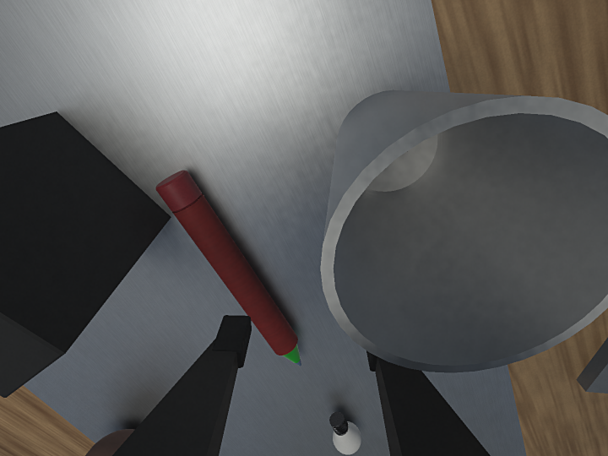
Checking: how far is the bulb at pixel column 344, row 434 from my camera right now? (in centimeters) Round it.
26 centimeters

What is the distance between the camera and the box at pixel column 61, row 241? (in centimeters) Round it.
13 centimeters

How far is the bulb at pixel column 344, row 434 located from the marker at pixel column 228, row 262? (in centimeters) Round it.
17 centimeters

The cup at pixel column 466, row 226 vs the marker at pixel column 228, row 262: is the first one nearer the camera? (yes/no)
yes

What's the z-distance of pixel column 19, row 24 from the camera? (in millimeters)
145 millimeters

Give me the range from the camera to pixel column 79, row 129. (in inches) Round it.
7 inches

